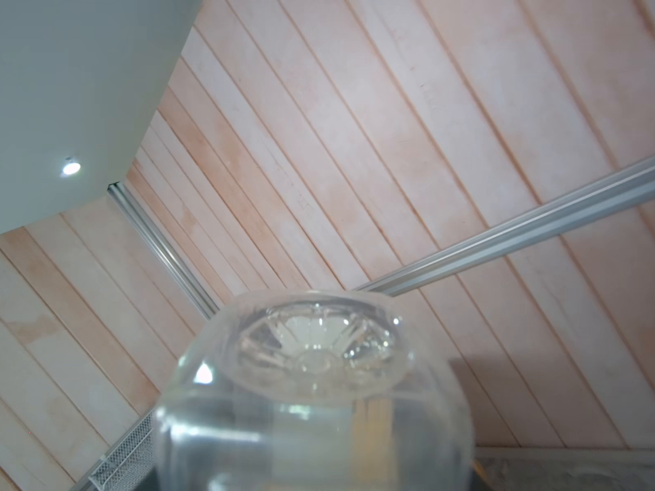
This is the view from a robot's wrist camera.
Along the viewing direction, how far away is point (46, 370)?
Point (46, 370) is at a depth of 527mm.
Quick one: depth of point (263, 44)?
The camera sees point (263, 44) at a depth of 437mm.
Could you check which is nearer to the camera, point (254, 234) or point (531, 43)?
Of point (531, 43) and point (254, 234), the one nearer the lens is point (531, 43).
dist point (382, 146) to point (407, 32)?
Point (382, 146) and point (407, 32) are 135mm apart.
